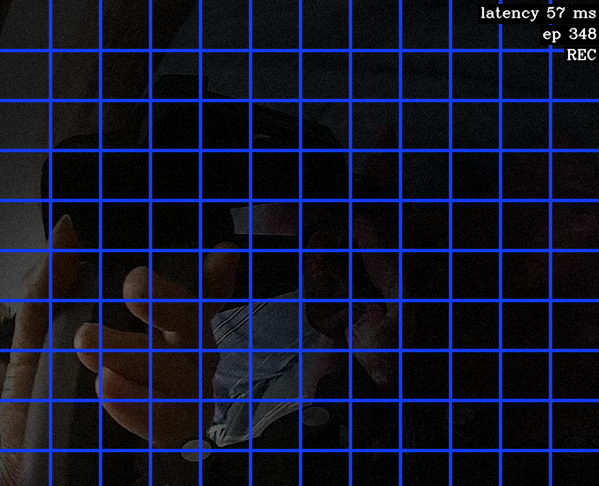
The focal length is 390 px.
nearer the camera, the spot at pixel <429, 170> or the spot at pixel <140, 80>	The spot at pixel <429, 170>
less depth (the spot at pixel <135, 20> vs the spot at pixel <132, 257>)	The spot at pixel <132, 257>
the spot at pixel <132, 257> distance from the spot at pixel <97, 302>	2.5 centimetres
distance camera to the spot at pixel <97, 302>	12.2 centimetres
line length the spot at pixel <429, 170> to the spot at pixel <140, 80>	48.8 centimetres
